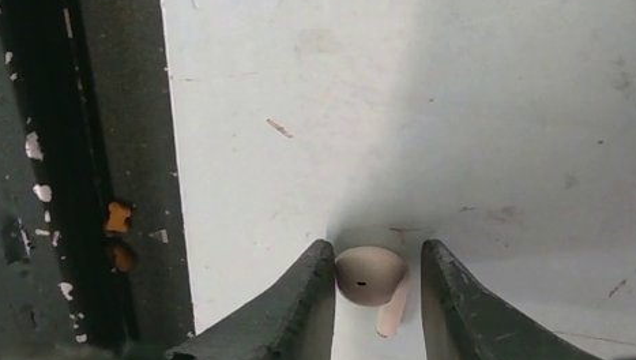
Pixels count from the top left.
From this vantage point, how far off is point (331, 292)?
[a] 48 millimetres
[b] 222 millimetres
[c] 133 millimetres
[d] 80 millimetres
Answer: [c]
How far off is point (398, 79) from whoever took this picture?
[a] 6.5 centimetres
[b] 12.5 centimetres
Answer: [b]
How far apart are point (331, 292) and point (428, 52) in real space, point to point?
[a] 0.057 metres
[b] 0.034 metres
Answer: [a]
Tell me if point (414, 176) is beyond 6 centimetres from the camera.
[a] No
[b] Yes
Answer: [b]
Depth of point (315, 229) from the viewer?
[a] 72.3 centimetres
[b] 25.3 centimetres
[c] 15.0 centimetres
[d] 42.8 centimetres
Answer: [c]
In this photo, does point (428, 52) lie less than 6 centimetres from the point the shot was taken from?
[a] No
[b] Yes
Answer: [a]
